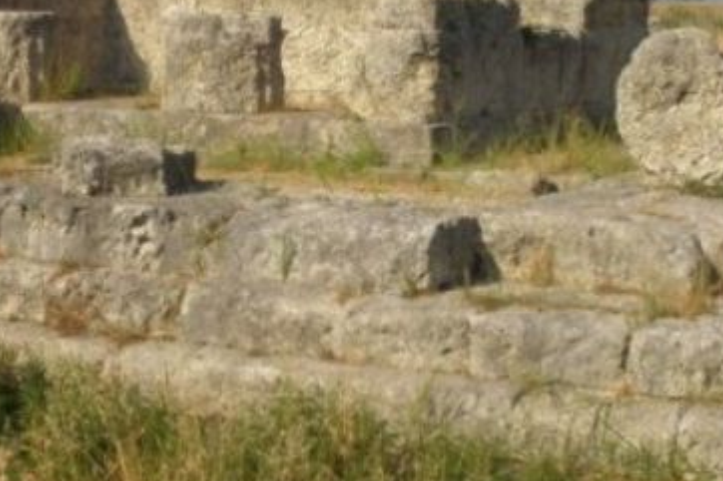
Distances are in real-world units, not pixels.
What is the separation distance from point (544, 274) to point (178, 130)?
16.1ft

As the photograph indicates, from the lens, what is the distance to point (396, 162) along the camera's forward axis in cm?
949

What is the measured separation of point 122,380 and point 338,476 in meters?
1.48

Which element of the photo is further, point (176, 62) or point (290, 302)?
point (176, 62)

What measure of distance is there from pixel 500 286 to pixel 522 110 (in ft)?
18.0

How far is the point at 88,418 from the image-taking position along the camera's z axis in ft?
17.8

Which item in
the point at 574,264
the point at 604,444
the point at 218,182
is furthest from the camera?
the point at 218,182

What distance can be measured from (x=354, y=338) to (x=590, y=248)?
1.08 m

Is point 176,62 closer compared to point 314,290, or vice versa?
point 314,290

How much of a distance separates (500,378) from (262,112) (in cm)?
548

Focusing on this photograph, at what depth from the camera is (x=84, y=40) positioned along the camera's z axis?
51.5 feet

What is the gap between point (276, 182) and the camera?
29.0 feet

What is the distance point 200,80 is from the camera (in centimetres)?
1054

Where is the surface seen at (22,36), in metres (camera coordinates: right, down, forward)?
(-2.76, -1.67, 11.72)

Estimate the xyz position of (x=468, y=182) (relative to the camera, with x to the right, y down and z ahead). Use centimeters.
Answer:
(65, -35, 855)

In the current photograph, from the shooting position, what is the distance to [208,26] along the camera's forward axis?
34.6 ft

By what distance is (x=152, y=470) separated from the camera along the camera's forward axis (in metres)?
5.18

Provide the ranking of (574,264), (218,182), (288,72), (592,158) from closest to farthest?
(574,264), (218,182), (592,158), (288,72)

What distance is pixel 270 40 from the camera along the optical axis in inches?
421

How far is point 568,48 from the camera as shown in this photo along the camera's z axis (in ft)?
40.8

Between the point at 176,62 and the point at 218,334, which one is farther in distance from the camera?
the point at 176,62

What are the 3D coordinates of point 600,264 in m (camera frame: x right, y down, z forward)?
(1.02, 0.10, 6.01)

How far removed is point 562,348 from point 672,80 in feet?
6.21
